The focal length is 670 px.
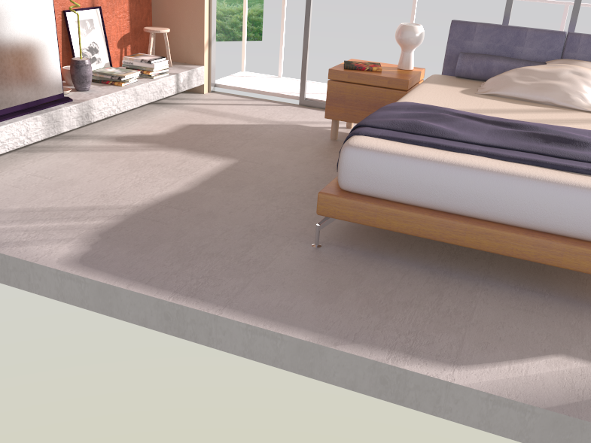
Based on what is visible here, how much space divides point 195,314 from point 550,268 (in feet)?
6.10

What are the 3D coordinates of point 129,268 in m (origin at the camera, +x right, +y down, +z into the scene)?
(-0.79, 0.23, 3.18)

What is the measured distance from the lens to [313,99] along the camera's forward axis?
20.8 ft

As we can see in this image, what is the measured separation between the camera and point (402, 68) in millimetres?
5280

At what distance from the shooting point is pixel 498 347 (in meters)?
2.76

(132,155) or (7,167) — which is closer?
(7,167)

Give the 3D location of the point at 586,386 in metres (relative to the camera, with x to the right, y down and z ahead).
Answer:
(1.11, 0.63, 2.55)

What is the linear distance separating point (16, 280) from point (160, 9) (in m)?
3.93

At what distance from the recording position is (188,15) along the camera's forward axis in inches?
250

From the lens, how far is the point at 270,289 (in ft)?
10.1

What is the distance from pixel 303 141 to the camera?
5309mm

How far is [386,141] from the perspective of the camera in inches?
134

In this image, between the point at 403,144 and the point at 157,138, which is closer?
the point at 403,144

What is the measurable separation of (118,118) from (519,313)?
3.78 meters

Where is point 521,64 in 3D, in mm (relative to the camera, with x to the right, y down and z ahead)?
(1633, -1137, 4880)

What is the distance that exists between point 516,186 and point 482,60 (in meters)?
2.19

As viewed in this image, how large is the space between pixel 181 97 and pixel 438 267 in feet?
12.3

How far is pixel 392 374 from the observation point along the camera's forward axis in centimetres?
261

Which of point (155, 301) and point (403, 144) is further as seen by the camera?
point (403, 144)

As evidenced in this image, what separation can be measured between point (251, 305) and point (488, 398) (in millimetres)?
1058

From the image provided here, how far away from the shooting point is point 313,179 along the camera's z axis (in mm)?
4501

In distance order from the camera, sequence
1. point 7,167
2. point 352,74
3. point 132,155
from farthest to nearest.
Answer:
point 352,74 → point 132,155 → point 7,167

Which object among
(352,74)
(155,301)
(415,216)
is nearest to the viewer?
(155,301)
